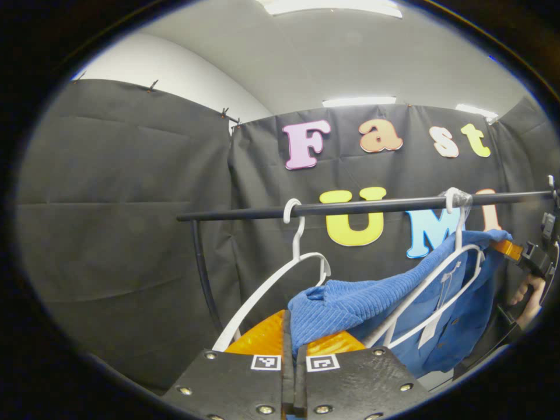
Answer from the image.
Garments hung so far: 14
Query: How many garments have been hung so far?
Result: 14 garments
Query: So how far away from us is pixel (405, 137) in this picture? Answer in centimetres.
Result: 79.2
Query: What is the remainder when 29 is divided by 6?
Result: The remainder is 5.
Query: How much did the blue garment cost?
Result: Can't tell from the photo.
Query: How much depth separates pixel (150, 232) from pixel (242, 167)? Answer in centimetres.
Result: 44.1
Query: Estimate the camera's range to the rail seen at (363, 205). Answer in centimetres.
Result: 22.1
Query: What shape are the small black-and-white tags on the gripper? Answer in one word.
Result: Square
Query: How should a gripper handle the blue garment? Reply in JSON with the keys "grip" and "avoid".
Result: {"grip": "hold a fold of the fabric gently but firmly", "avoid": "yanking it or snagging it on the hanger"}
